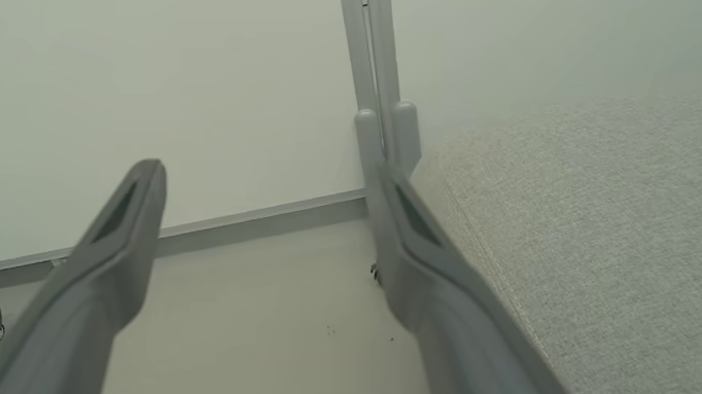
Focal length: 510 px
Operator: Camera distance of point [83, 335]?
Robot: Somewhere near 0.068 m.
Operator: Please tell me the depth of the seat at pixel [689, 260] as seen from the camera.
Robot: Roughly 0.346 m.
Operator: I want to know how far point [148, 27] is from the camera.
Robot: The camera is 0.743 m from point [148, 27].
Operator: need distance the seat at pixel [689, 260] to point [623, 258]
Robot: Just about 0.033 m.
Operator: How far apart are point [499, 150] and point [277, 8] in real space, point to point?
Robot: Looks like 0.446 m.
